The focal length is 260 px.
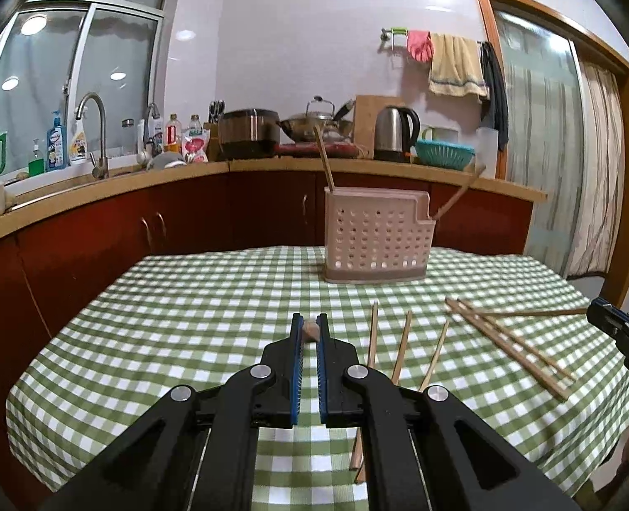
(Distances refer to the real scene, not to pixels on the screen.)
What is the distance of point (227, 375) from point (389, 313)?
0.726ft

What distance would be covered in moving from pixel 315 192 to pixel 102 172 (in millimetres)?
875

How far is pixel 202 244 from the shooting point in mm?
842

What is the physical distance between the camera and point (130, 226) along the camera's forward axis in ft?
1.791

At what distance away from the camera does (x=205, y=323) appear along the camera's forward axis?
30.3 cm

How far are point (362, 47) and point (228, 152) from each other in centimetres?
92.3

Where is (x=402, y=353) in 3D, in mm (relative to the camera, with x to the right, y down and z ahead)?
(97, 108, 255)

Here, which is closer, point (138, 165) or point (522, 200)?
point (522, 200)

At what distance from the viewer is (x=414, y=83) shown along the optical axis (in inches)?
40.11

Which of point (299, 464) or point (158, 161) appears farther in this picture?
point (158, 161)

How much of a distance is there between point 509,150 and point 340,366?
1.720 metres

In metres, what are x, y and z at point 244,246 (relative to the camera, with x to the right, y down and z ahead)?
(-0.285, -0.038, 1.016)

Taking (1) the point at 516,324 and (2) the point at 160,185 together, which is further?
(2) the point at 160,185

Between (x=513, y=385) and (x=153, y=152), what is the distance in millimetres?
1398

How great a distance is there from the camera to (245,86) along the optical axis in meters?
1.318

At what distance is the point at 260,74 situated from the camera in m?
1.259

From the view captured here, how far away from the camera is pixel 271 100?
130.4 centimetres

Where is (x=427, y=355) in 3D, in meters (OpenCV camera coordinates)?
(0.128, 0.112, 0.253)

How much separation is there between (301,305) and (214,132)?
113.7cm

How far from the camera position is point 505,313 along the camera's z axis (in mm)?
312

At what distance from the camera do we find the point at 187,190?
0.734 m

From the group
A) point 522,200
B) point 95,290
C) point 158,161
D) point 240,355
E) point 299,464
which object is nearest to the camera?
point 299,464

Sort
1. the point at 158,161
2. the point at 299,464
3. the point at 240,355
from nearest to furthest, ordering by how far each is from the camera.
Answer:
the point at 299,464 → the point at 240,355 → the point at 158,161
